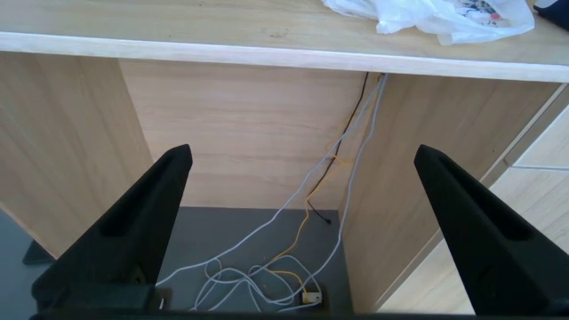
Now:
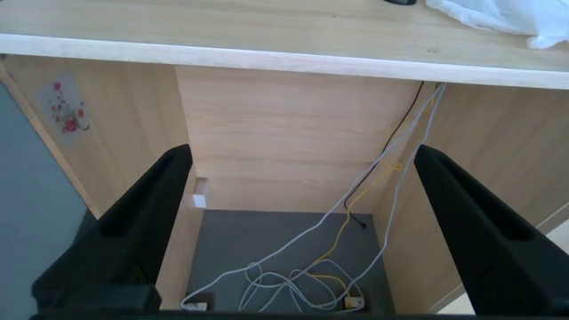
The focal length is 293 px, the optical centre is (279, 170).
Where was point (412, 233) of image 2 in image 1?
[364, 228]
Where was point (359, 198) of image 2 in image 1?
[322, 194]
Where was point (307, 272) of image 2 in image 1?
[266, 268]
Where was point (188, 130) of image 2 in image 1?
[142, 126]
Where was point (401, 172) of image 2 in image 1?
[353, 166]
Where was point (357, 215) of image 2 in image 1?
[321, 211]
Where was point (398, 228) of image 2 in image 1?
[355, 224]
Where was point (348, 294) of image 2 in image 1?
[304, 289]
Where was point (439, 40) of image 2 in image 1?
[283, 25]
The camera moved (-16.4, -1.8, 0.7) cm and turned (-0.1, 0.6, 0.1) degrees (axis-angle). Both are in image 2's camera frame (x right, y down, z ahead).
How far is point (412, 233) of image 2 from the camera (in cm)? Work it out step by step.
Same point in image 1: (364, 228)
Lens distortion: small
Corrected for the turn = (364, 228) rotated by (0.1, -0.6, -0.1) degrees = (361, 227)
Parallax in x = 361 - 412 = -51 px
Pixels from centre = 361 - 279 = 82 px
Depth = (focal length × move right - pixels from centre × move ahead) / parallax = (293 × (-16.4) - 82 × 0.7) / (-51) = (-4805.2 - 57.4) / (-51) = -4862.6 / (-51) = 95.3 cm
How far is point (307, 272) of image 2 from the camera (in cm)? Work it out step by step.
Same point in image 1: (266, 268)
Lens distortion: small
Corrected for the turn = (266, 268) rotated by (0.1, -0.6, -0.1) degrees = (263, 268)
Parallax in x = 263 - 307 = -44 px
Pixels from centre = 263 - 279 = -16 px
Depth = (focal length × move right - pixels from centre × move ahead) / parallax = (293 × (-16.4) - (-16) × 0.7) / (-44) = (-4805.2 - (-11.2)) / (-44) = -4794 / (-44) = 109.0 cm
